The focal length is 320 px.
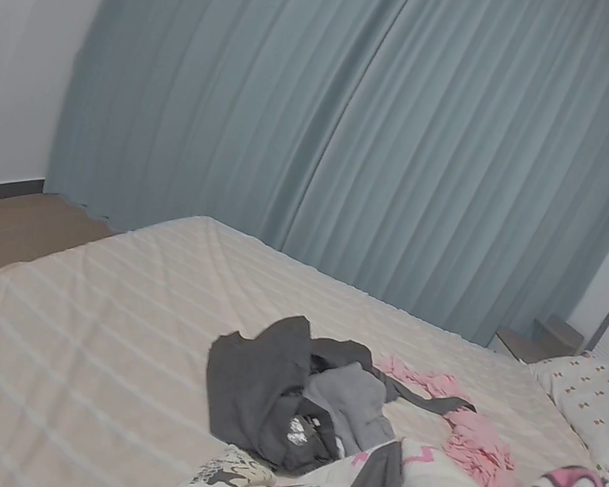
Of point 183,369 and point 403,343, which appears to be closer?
point 183,369

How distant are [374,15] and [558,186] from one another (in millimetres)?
1275

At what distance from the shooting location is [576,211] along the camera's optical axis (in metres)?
1.335

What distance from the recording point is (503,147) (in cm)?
137.3

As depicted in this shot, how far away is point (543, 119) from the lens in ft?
4.230

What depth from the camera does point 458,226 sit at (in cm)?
150.2

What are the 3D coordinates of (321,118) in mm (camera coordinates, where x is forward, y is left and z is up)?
(1533, -64, 595)

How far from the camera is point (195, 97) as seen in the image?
65.07 inches

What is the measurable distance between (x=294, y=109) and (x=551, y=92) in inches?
51.11

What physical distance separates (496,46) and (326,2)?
33.65 inches

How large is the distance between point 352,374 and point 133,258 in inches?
26.44

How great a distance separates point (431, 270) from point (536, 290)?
644mm

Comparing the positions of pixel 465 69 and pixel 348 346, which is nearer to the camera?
pixel 348 346

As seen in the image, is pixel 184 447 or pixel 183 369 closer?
pixel 184 447

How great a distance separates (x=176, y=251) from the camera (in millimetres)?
1033

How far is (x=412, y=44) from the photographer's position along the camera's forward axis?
54.07 inches

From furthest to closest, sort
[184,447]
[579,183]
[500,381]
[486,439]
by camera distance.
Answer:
[579,183] > [500,381] > [486,439] > [184,447]

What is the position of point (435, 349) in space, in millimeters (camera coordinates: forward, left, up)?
(1057, -458, -382)

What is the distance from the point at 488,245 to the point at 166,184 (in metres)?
1.736

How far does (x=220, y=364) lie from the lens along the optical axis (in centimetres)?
57.2

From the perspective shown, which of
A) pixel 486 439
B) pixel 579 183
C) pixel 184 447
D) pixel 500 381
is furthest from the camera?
pixel 579 183

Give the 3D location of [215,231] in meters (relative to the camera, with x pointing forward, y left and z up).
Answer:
(1.318, 0.354, 0.048)

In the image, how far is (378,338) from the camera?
994 millimetres
